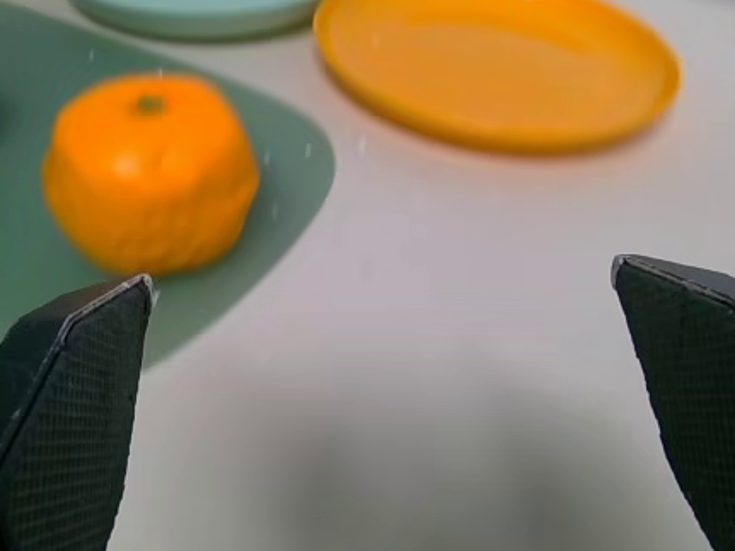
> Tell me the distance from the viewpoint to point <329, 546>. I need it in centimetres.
17.5
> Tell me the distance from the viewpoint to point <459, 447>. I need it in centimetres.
19.8
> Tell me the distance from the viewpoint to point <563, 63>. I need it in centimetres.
39.8
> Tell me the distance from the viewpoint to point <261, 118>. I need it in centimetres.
31.9
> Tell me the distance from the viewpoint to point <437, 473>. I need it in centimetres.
19.2
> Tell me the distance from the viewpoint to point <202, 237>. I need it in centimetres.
21.1
